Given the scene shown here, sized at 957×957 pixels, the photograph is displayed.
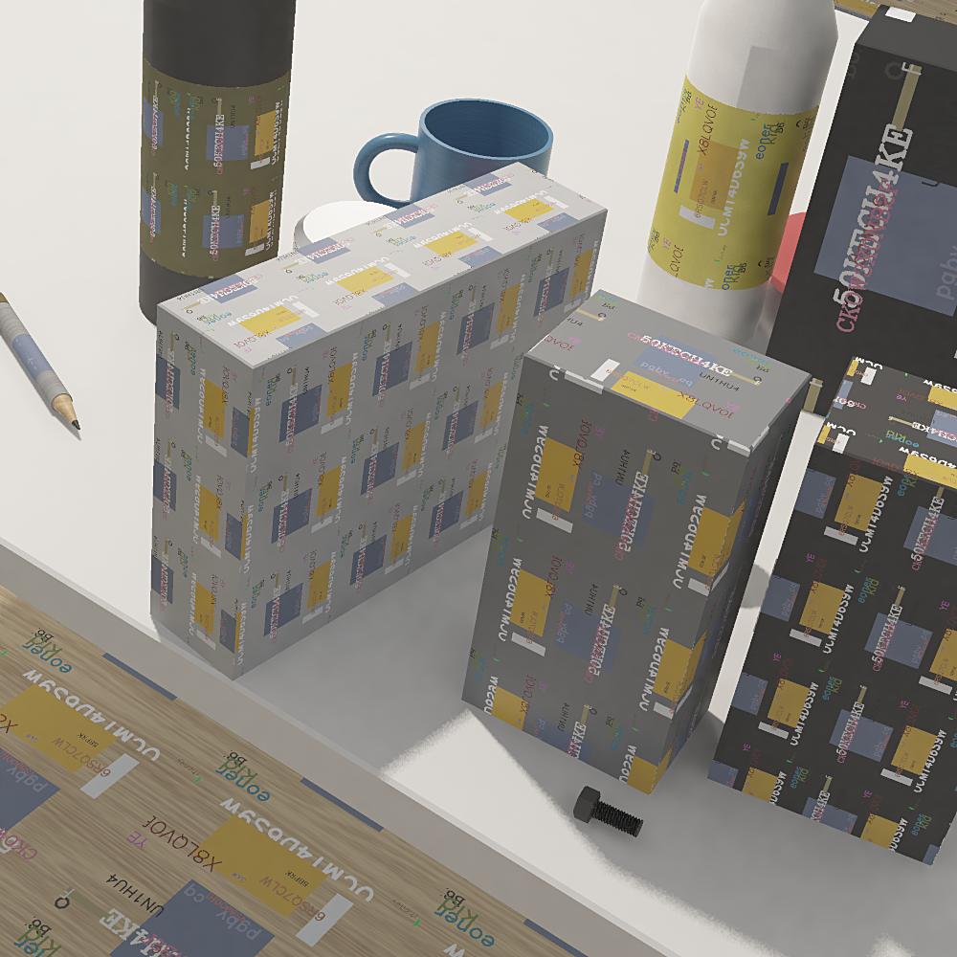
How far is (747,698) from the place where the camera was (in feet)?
2.198

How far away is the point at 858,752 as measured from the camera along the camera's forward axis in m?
0.663

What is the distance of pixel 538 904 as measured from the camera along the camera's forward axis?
2.161 feet

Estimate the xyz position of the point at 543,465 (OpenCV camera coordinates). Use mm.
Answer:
(25, -5, 632)

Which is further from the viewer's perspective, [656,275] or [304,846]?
[304,846]

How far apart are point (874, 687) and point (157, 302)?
459 millimetres

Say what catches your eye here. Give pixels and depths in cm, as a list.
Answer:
- bolt [604,812]: 66.9 cm
- box [350,408]: 67.4 cm

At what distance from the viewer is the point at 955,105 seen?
2.681 feet

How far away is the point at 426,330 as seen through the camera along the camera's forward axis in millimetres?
688

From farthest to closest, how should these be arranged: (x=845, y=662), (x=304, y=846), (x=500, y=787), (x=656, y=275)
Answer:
(x=304, y=846), (x=656, y=275), (x=500, y=787), (x=845, y=662)

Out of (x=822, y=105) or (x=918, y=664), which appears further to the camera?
(x=822, y=105)

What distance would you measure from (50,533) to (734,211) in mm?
414

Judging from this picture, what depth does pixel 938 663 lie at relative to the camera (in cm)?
62.6

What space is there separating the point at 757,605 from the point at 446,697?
171 mm

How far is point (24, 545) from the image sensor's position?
0.760 metres

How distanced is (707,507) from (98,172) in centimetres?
58.6

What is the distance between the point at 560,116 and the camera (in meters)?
1.209

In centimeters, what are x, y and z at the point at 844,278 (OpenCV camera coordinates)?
(19.6, -10.7, 88.8)
